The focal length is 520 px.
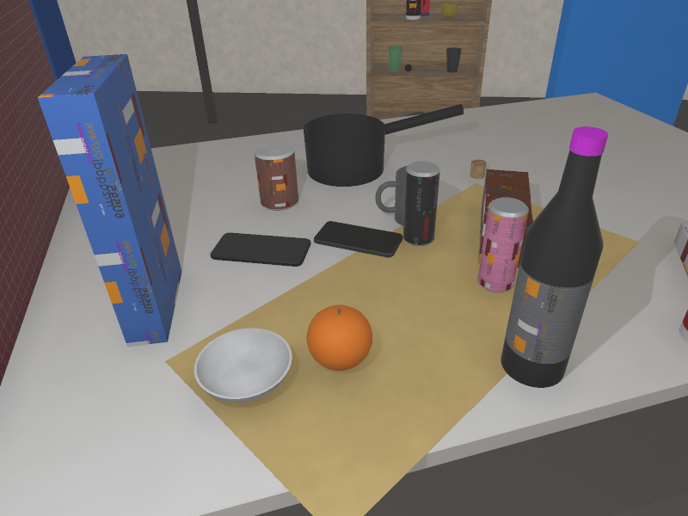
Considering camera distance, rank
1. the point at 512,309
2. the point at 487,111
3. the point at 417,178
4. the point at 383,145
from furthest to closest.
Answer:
the point at 487,111 → the point at 383,145 → the point at 417,178 → the point at 512,309

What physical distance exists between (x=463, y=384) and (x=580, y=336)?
186 mm

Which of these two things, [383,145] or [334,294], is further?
[383,145]

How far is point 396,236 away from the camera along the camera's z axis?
0.887 m

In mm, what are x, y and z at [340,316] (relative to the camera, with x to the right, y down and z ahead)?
(-5, 70, 619)

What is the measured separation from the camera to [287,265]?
83.7 cm

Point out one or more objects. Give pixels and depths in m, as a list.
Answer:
- bottle (556, 270): 0.525 m
- bowl (242, 365): 0.656 m
- pot (359, 155): 1.031 m
- phone (261, 249): 0.866 m

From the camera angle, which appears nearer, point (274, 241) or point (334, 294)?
point (334, 294)

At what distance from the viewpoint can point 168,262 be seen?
747mm

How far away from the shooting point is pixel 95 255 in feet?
2.007

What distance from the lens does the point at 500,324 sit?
2.332 feet

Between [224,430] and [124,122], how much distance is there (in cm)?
37.0

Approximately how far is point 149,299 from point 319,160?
19.91 inches

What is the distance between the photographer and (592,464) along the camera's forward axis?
133.0 centimetres

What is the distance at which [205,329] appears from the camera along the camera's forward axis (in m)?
0.719

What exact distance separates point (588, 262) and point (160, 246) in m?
0.531

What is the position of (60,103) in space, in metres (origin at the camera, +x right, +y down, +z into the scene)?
(-0.279, -0.152, 0.512)

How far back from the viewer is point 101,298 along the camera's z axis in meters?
0.782
